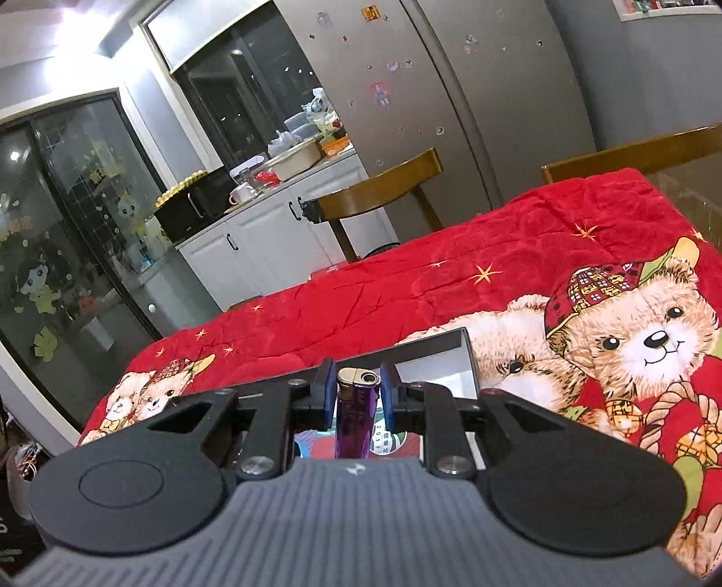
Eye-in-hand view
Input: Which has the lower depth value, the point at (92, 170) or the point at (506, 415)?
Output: the point at (506, 415)
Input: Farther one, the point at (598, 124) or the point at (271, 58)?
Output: the point at (271, 58)
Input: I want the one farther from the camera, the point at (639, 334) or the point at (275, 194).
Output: the point at (275, 194)
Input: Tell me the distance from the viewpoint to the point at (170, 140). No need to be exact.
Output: 6 feet
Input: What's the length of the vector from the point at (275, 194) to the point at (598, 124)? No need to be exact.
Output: 5 feet
